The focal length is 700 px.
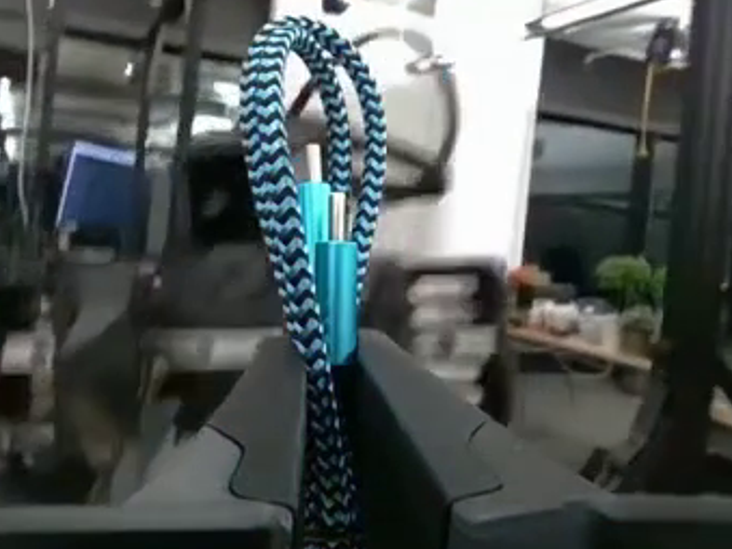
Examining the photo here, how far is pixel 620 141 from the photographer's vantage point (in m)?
5.80

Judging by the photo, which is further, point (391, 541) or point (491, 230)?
point (491, 230)

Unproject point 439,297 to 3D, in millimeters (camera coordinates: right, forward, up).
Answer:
(23, 242, -7)

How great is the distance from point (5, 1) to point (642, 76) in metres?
4.85

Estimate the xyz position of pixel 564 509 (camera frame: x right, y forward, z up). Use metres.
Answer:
(0.013, 0.052, -0.016)

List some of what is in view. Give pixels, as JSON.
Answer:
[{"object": "teal cable", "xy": [324, 215]}]

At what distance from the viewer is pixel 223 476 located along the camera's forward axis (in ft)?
0.21

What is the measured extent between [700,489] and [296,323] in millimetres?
594

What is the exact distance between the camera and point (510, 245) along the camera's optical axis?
15.500ft

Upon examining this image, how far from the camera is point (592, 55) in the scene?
5.76 meters

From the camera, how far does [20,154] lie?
12.975 feet

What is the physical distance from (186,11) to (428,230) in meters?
2.79

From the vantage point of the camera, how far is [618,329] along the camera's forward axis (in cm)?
327.5

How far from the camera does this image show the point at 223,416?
77 mm

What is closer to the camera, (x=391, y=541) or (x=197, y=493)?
(x=197, y=493)

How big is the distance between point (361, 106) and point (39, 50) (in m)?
4.61

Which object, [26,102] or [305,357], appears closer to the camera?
[305,357]

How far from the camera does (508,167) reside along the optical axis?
4.75 meters
